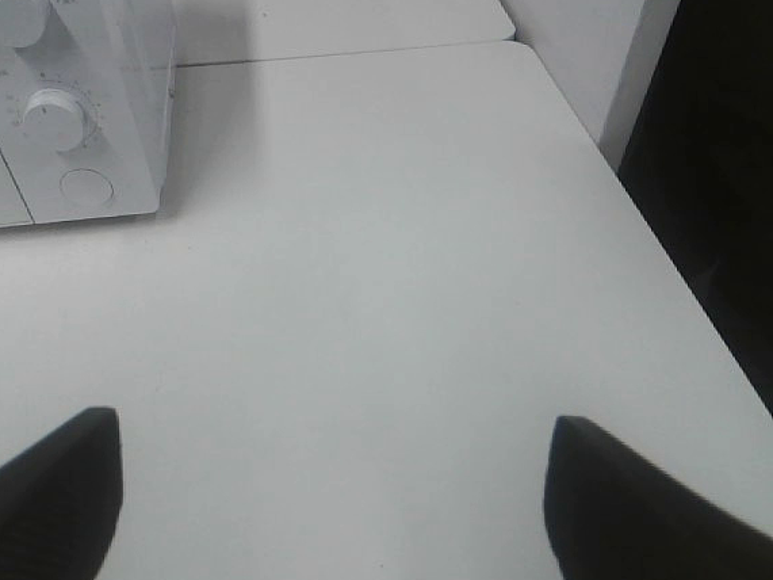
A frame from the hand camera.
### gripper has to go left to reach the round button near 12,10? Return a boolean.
true

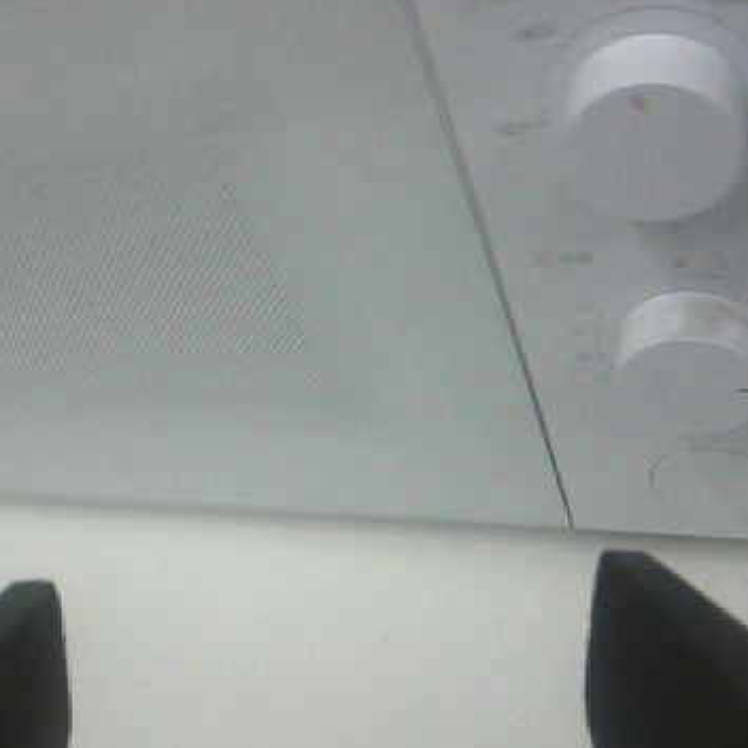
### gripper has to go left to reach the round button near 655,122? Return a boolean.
false

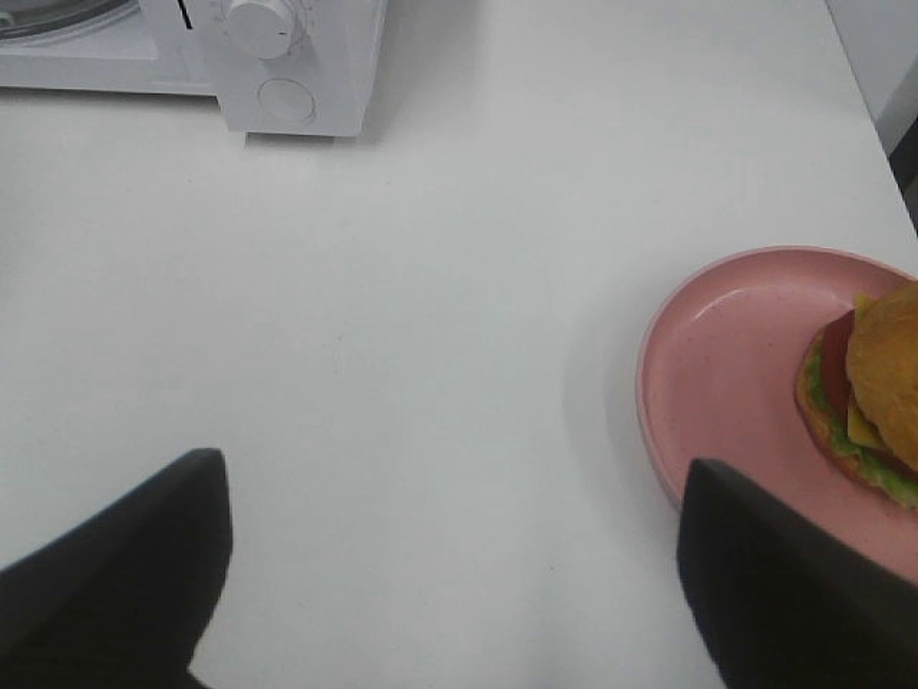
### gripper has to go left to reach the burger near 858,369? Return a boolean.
false

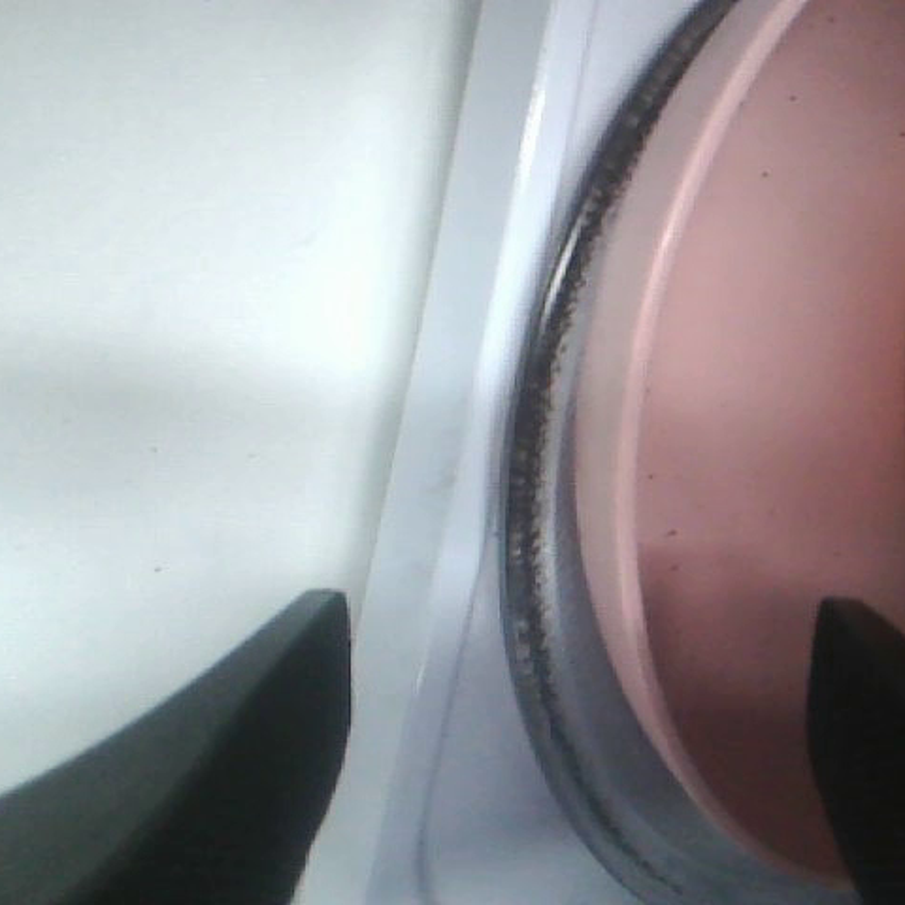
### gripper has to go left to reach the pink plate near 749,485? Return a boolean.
false

